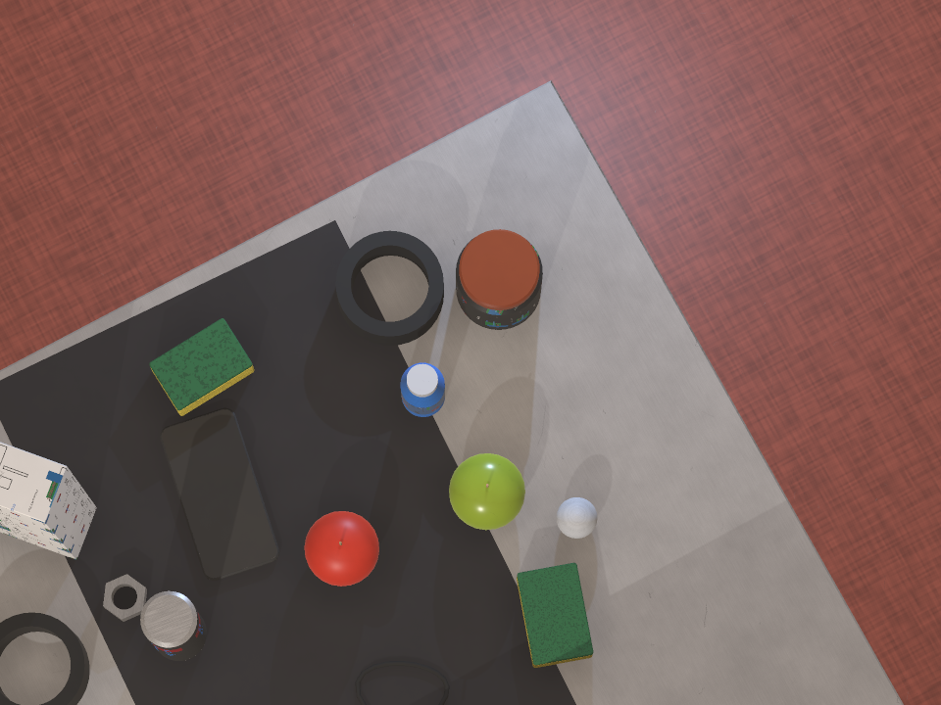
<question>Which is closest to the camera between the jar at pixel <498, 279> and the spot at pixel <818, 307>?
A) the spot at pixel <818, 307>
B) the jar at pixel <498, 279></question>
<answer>B</answer>
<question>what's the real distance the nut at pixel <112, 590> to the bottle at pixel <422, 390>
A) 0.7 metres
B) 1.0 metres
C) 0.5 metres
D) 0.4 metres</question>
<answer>D</answer>
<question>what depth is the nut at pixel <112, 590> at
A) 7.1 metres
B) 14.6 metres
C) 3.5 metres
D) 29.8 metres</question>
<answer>C</answer>
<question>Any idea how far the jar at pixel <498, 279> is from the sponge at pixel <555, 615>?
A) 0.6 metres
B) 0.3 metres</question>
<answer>B</answer>
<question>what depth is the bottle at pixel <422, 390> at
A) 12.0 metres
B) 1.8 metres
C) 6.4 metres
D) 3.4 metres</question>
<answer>D</answer>
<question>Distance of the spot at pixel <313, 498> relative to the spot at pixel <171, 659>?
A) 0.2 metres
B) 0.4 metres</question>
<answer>A</answer>
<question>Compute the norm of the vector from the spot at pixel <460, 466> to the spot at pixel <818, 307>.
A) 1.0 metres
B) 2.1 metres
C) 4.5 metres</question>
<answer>A</answer>
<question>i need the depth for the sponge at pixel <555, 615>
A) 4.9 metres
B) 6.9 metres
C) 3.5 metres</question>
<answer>C</answer>
